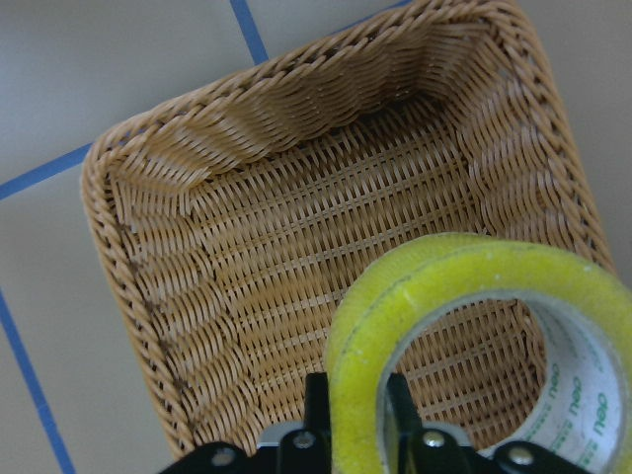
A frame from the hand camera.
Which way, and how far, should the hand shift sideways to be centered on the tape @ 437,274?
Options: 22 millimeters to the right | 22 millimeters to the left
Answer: 22 millimeters to the right
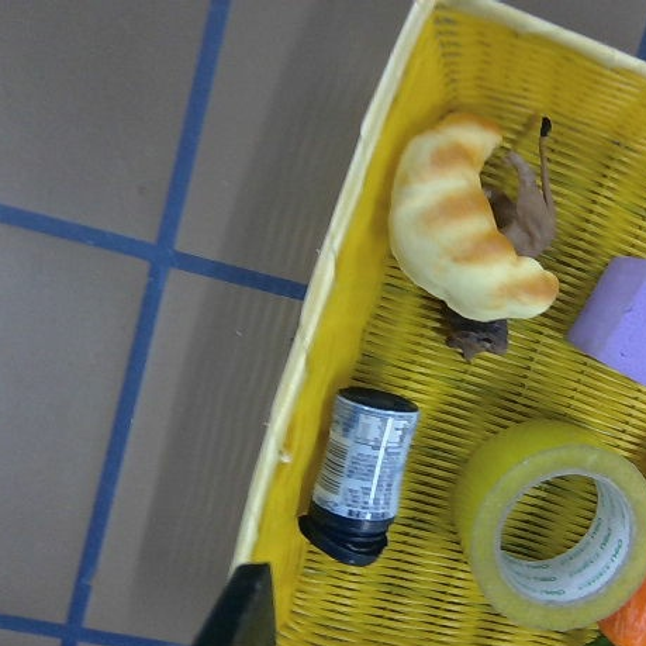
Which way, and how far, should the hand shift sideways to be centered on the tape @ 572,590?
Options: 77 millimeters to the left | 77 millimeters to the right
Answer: 77 millimeters to the right
